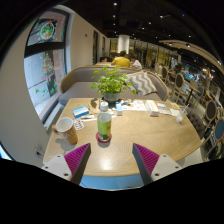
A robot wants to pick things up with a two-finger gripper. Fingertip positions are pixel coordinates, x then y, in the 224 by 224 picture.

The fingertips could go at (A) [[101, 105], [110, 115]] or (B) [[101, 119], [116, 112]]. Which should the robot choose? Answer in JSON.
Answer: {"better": "A", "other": "misses"}

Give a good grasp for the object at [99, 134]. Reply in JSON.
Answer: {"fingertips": [[95, 110], [112, 114]]}

